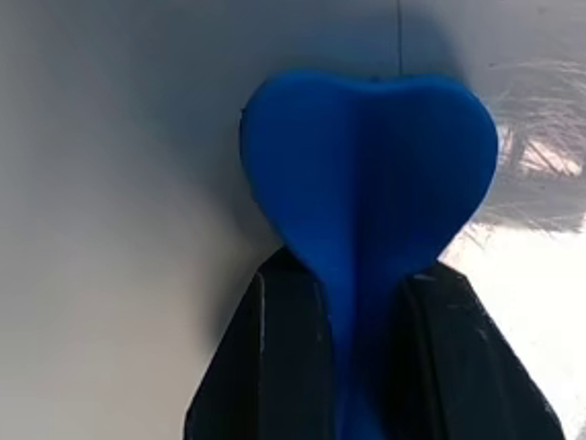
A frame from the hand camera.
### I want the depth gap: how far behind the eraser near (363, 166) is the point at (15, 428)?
approximately 1.8 inches

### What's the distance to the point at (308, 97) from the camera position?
approximately 4.4 inches

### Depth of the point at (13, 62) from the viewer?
approximately 5.0 inches

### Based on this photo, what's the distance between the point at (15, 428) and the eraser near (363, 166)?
approximately 3.7 inches

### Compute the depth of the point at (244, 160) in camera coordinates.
approximately 4.5 inches

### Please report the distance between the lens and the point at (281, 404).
approximately 3.5 inches

